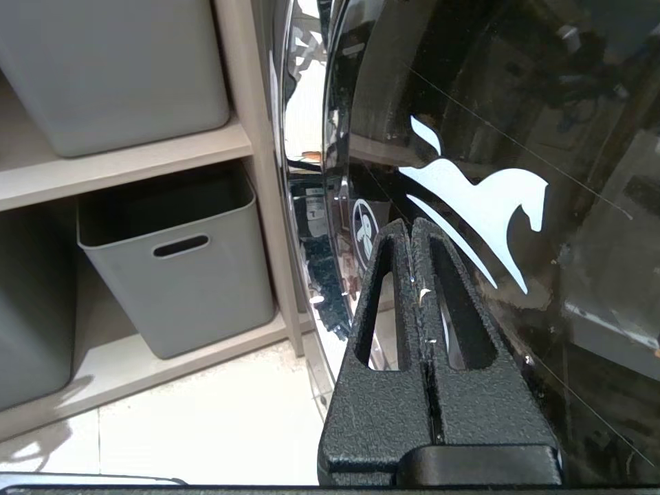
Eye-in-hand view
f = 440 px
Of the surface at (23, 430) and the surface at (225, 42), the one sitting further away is the surface at (23, 430).
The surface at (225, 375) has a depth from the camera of 87.2 cm.
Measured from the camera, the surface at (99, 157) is 61.6 cm away.
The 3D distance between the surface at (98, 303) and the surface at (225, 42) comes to 63.0 cm.
